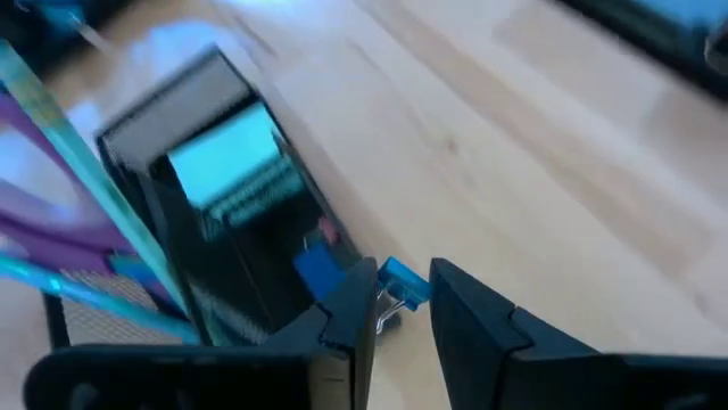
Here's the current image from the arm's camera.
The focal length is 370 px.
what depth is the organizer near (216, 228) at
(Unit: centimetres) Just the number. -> 20
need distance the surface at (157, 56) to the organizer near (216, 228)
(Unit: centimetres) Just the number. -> 24
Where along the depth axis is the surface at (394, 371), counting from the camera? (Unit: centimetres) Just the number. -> 20
